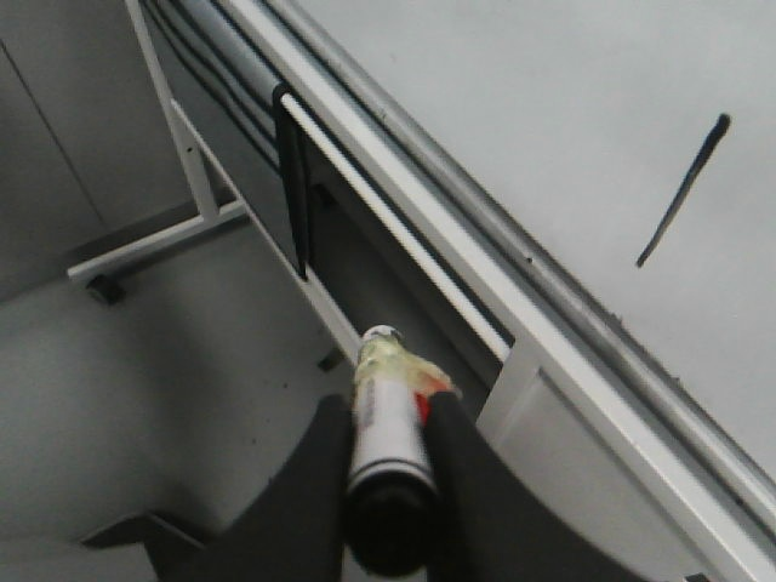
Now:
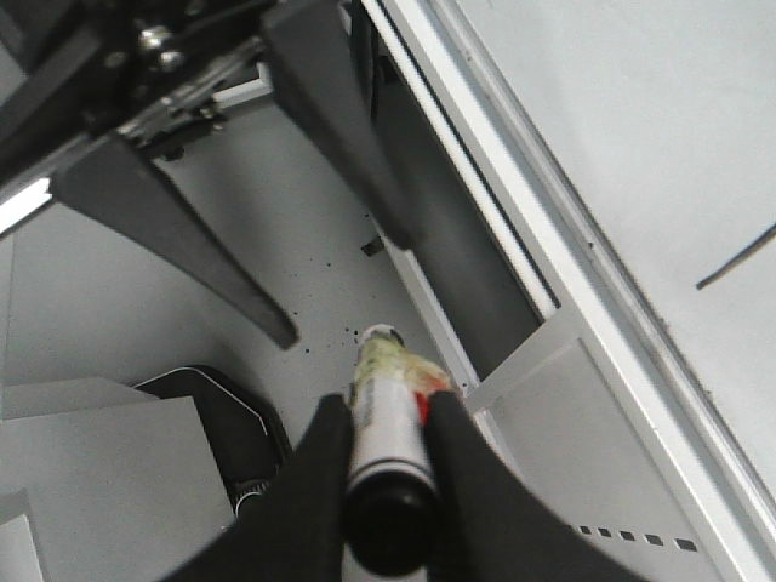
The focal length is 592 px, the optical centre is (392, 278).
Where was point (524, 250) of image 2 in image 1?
[470, 297]
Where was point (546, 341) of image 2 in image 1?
[509, 389]
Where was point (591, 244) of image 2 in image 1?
[529, 259]
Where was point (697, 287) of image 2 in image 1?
[638, 265]
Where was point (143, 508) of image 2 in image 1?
out of view
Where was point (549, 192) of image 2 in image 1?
[480, 219]
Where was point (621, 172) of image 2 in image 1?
[541, 175]
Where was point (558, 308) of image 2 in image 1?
[512, 345]
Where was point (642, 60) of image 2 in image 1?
[535, 57]
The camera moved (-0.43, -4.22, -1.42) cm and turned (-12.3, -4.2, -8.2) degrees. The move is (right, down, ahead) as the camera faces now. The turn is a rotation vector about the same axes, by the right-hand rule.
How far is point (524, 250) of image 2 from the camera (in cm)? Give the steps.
Same point in image 1: (470, 297)
Lens distortion: small
Corrected for the turn = (470, 297) rotated by (12.3, 4.2, 8.2) degrees = (522, 183)
Shift in y = 183 − 250 = -67 px
Pixels from centre = 183 − 278 = -95 px
Depth = (focal length × move down − pixels from centre × move ahead) ÷ shift = (592 × (-4.22) − (-95) × (-1.42)) ÷ (-67) = (-2498.24 − 134.9) ÷ (-67) = -2633.14 ÷ (-67) = 39.3 cm
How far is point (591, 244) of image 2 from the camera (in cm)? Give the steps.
Same point in image 1: (529, 259)
Lens distortion: small
Corrected for the turn = (529, 259) rotated by (12.3, 4.2, 8.2) degrees = (591, 152)
Shift in y = 152 − 244 = -92 px
Pixels from centre = 152 − 278 = -126 px
Depth = (focal length × move down − pixels from centre × move ahead) ÷ shift = (592 × (-4.22) − (-126) × (-1.42)) ÷ (-92) = (-2498.24 − 178.92) ÷ (-92) = -2677.16 ÷ (-92) = 29.1 cm
